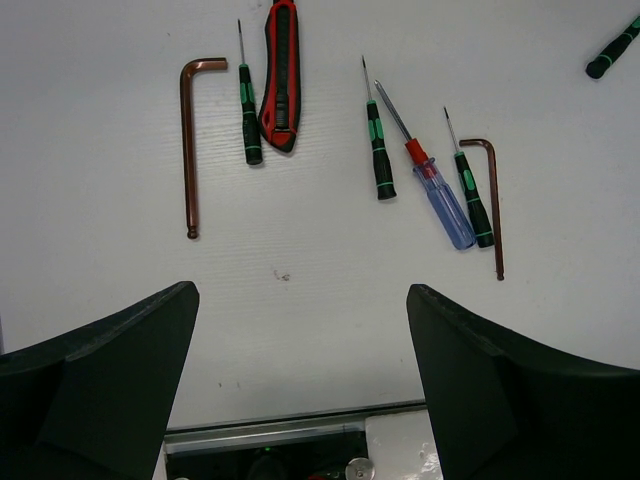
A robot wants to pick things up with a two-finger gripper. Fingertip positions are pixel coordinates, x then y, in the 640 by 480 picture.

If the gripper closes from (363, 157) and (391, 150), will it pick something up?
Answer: Yes

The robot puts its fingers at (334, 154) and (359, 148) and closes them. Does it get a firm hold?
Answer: No

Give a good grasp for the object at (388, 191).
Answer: [[360, 158], [396, 152]]

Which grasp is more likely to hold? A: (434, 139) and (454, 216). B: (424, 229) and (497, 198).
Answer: B

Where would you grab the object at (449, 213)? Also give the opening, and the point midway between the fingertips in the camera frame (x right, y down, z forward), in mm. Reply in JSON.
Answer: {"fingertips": [[420, 215], [488, 178]], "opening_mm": 79, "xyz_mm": [138, -50, 390]}

